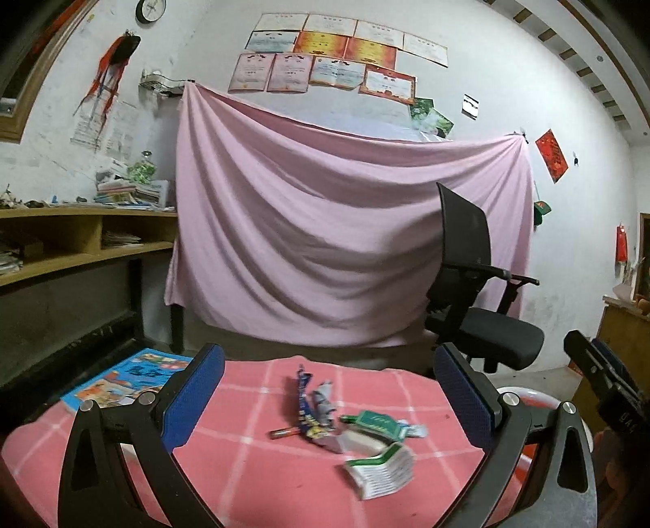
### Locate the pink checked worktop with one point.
column 260, row 467

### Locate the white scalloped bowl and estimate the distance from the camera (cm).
no white scalloped bowl in view

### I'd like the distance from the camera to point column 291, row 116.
roughly 97.8 centimeters

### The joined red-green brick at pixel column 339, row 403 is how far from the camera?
can't see any joined red-green brick

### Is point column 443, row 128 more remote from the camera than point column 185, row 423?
yes

